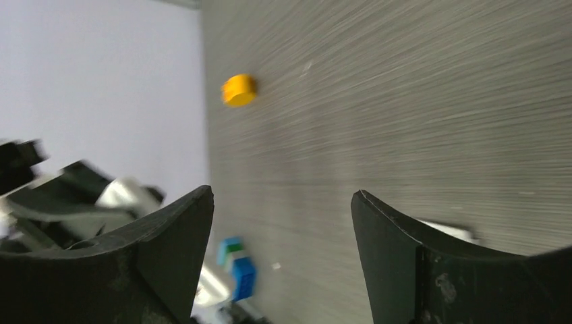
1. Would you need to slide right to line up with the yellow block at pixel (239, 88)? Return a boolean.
false
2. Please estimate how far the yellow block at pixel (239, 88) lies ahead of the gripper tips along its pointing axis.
about 300 mm
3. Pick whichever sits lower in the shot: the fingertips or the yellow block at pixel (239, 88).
the fingertips
